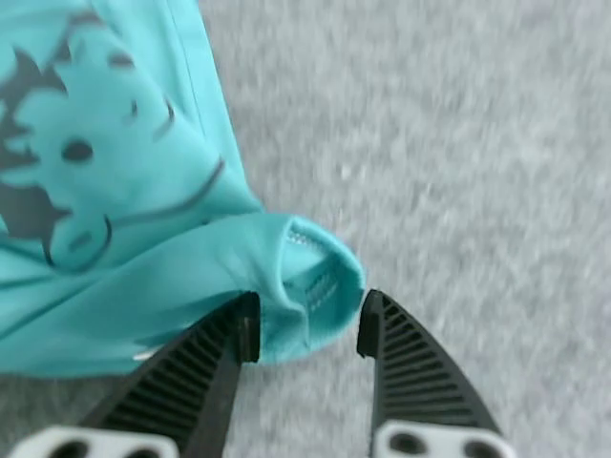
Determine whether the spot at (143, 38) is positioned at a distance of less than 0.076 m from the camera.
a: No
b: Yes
a
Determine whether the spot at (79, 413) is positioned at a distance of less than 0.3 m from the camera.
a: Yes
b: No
a
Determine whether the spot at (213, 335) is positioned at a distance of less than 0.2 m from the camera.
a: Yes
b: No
a
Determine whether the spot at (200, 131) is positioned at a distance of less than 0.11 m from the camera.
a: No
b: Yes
a
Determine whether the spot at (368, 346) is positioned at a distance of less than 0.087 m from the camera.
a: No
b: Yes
a
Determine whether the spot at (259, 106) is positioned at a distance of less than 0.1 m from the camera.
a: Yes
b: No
b
